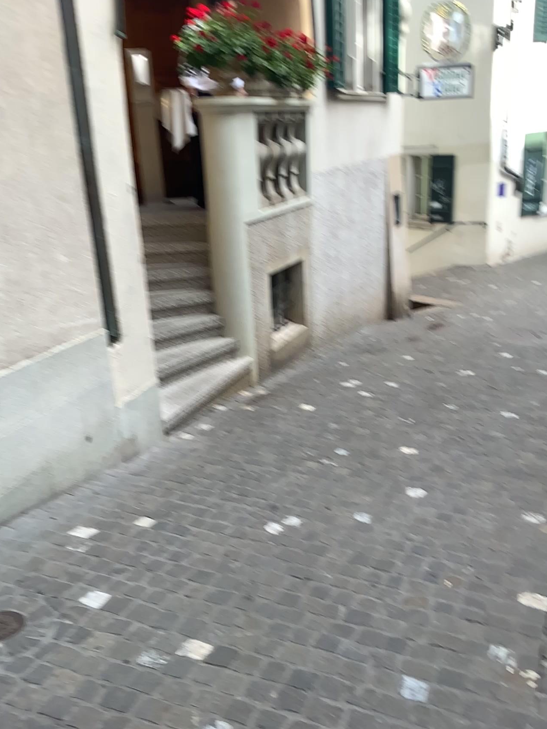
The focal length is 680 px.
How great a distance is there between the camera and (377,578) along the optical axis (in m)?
2.84

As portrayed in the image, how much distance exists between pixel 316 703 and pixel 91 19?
3.44m

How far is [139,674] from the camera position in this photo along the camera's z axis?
2208 mm

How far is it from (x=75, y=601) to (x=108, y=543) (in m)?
0.46

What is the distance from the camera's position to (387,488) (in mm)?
3739

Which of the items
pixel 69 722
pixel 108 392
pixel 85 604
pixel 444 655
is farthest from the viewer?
pixel 108 392

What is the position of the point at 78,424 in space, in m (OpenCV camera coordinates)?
(-1.10, 0.34, 3.83)

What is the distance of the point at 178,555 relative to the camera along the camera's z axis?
2960 millimetres

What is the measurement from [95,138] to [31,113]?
1.70 feet

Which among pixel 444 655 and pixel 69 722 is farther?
pixel 444 655

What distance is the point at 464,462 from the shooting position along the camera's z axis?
13.6 ft

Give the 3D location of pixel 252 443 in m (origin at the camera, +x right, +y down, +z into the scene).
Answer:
(-0.14, 0.51, 4.37)

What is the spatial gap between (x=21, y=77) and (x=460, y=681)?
3.15 m

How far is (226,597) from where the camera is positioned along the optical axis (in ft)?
8.74

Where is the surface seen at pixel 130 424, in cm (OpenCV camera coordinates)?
(-93, 39, 441)

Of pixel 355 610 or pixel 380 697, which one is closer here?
pixel 380 697

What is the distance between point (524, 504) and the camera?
11.8 feet

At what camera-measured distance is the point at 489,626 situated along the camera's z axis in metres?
2.54

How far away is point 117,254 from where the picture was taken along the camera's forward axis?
405 centimetres

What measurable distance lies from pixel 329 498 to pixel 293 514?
0.91ft

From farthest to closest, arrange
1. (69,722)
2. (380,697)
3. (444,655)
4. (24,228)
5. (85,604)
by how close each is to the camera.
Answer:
(24,228), (85,604), (444,655), (380,697), (69,722)

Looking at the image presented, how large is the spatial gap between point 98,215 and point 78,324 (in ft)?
2.10
